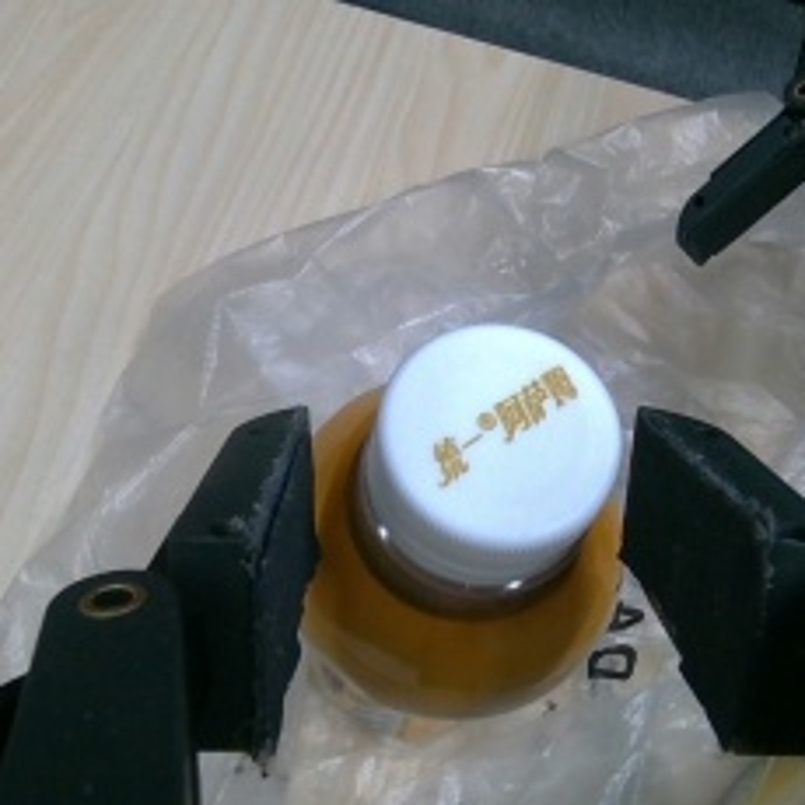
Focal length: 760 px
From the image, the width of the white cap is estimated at one inch.
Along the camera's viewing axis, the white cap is three inches out.
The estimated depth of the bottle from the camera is three inches.
